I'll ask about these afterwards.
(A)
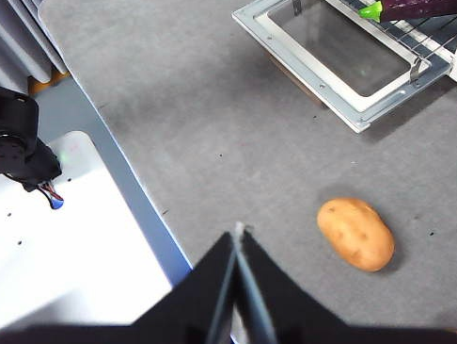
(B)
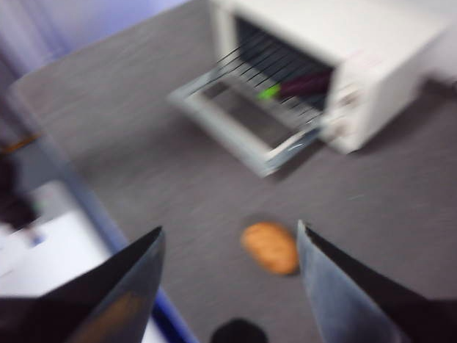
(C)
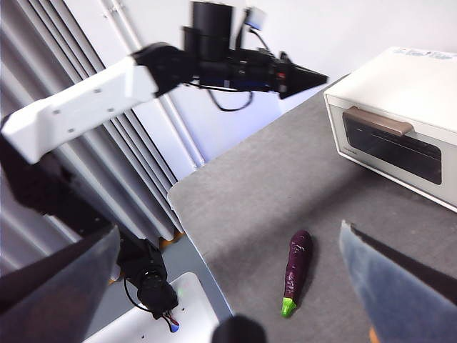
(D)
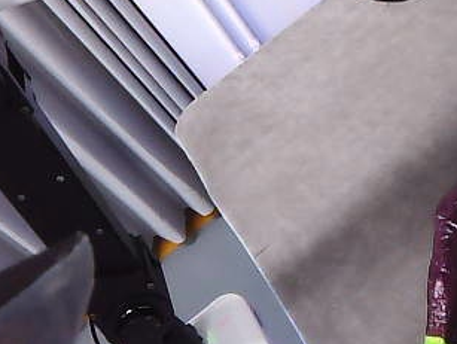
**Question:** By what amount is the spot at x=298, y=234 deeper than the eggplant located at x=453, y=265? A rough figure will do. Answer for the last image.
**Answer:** approximately 16 cm

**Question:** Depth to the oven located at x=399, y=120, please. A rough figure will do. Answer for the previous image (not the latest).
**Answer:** approximately 55 cm

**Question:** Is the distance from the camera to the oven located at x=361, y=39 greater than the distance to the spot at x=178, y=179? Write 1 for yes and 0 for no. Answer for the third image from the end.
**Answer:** 0

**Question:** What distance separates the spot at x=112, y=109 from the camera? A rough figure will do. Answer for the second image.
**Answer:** approximately 74 cm

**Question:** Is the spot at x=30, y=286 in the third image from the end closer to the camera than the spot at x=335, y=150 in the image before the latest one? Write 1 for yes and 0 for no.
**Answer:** 1

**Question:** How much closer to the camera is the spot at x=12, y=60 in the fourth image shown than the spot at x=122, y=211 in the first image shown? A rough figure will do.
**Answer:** 9 cm

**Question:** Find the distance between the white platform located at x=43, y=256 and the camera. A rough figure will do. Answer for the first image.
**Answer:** approximately 56 cm

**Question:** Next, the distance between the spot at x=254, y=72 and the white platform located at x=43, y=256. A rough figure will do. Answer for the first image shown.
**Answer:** approximately 39 cm

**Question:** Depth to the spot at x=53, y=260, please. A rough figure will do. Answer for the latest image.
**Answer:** approximately 11 cm

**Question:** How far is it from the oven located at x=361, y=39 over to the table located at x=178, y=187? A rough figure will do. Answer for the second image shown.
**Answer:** approximately 40 cm

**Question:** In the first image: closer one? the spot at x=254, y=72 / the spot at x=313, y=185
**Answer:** the spot at x=313, y=185

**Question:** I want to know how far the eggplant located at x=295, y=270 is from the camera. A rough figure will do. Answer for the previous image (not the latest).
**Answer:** approximately 11 cm

